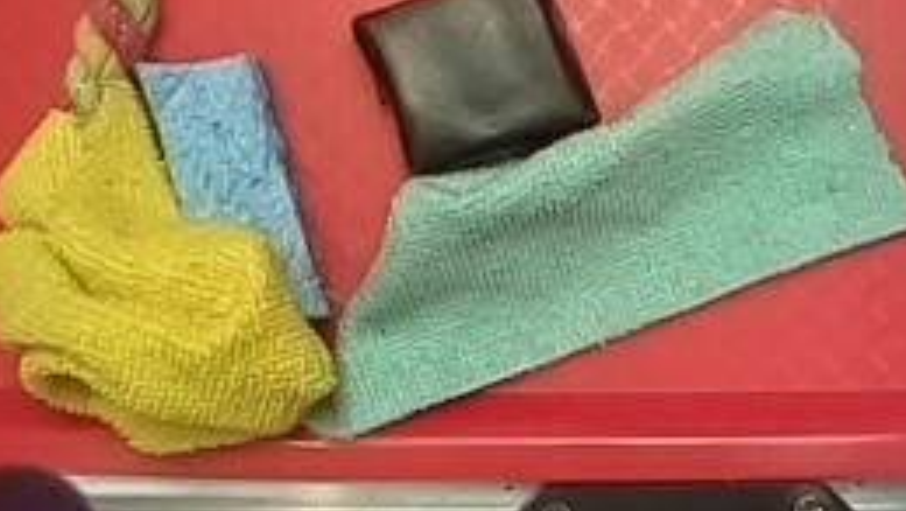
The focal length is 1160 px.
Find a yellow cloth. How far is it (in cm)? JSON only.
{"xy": [145, 288], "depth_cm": 27.4}
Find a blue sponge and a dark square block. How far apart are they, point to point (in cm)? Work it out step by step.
Blue sponge: at (239, 162), depth ≈ 28.4 cm
Dark square block: at (470, 57), depth ≈ 28.6 cm
Offset in the image plane ≈ 6.2 cm
Depth offset = 28.6 - 28.4 = 0.2 cm
Total distance = √(offset in the image plane² + depth offset²) = √(6.2² + 0.2²) = 6.2 cm
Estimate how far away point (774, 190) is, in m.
0.292
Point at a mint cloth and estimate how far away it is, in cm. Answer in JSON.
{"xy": [634, 222], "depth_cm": 29.1}
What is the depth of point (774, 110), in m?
0.291
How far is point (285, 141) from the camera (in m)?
0.299
